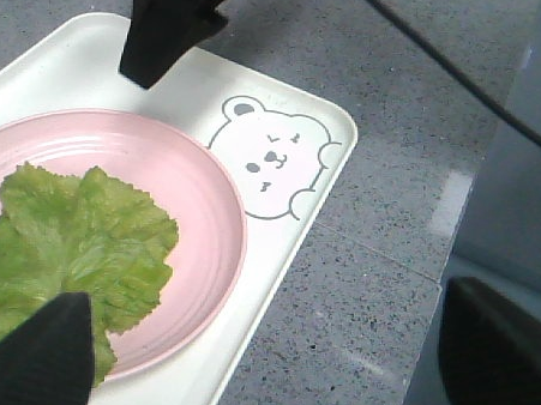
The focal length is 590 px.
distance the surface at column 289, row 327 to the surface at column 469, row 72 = 0.319 m.
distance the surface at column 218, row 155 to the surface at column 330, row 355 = 0.168 m.
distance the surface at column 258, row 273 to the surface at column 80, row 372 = 0.280 m.
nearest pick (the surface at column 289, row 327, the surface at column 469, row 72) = The surface at column 289, row 327.
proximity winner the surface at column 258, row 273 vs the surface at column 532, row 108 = The surface at column 258, row 273.
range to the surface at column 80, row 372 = 0.106 m.
